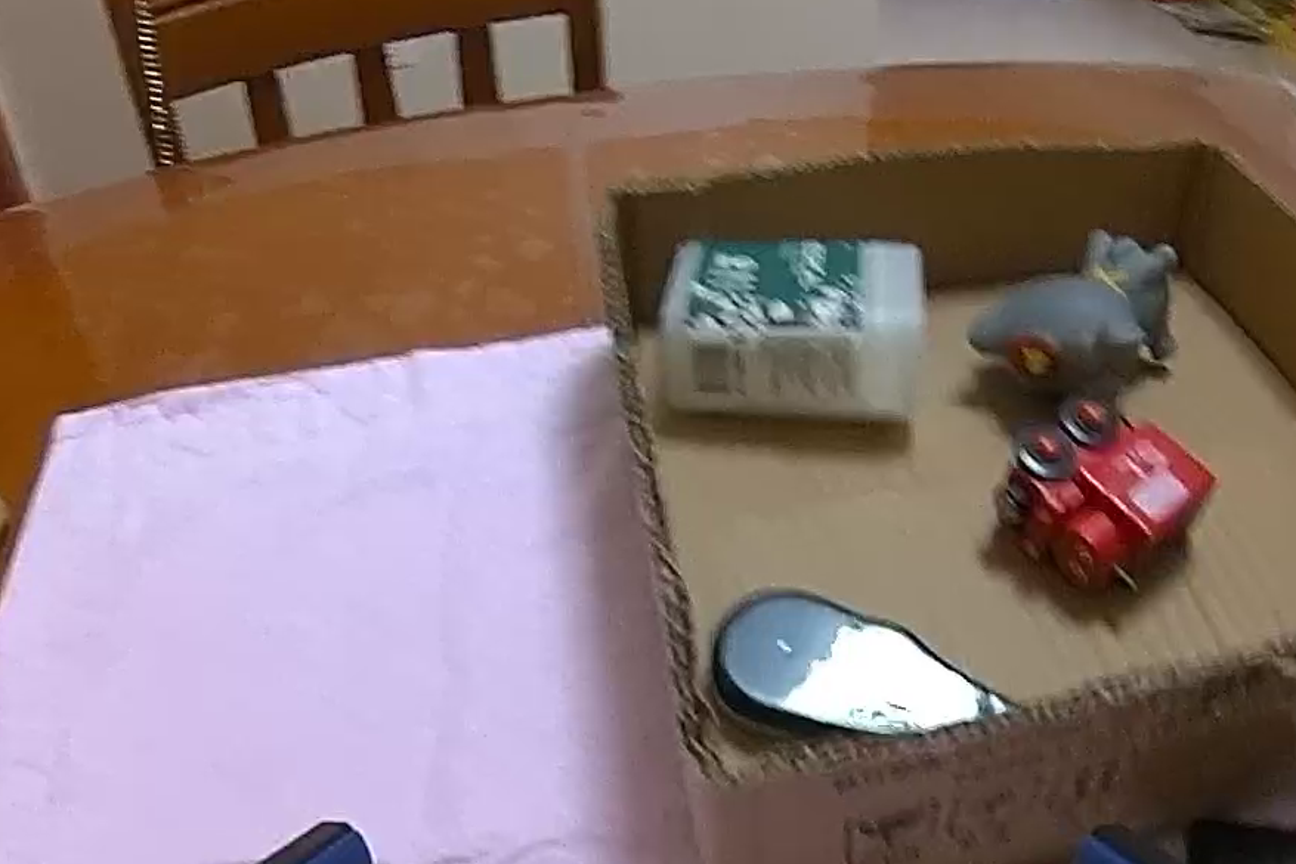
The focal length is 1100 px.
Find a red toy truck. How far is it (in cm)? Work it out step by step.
Location: (1101, 492)
Endpoints: (1018, 442), (1174, 544)
Apparent size = √((1174 − 1018)² + (544 − 442)²) = 186 px
Physical size ≈ 5.3 cm
Distance from the camera = focal length × physical size ÷ apparent size = 1100 × 5.3 ÷ 186 = 31.3 cm
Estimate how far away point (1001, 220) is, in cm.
40.2
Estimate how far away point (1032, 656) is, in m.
0.294
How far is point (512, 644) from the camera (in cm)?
31.8
